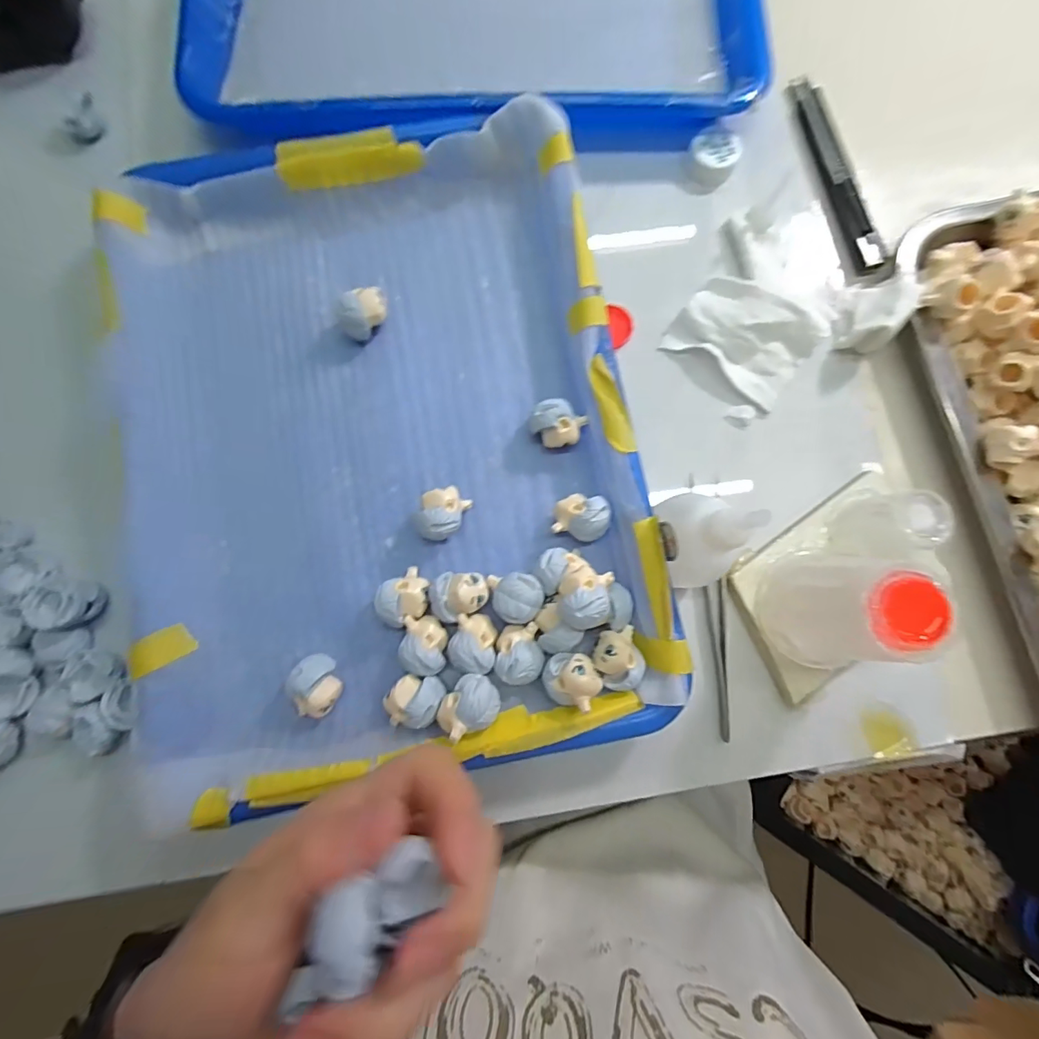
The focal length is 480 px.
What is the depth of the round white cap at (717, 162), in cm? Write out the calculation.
Edges: (712, 126), (711, 191)
Physical size across the view ≈ 3.9 cm
Apparent size = √((712 - 711)² + (191 - 126)²) = 65 px
Depth = focal length · physical size / apparent size = 480 · 3.9 / 65 = 28.8 cm
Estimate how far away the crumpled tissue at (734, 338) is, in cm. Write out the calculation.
Edges: (691, 296), (798, 368)
Physical size across the view ≈ 7.2 cm
Apparent size = √((798 - 691)² + (368 - 296)²) = 129 px
Depth = focal length · physical size / apparent size = 480 · 7.2 / 129 = 26.8 cm
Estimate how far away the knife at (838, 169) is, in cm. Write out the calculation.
Edges: (793, 80), (873, 280)
Physical size across the view ≈ 13.0 cm
Apparent size = √((873 - 793)² + (280 - 80)²) = 215 px
Depth = focal length · physical size / apparent size = 480 · 13.0 / 215 = 29.0 cm
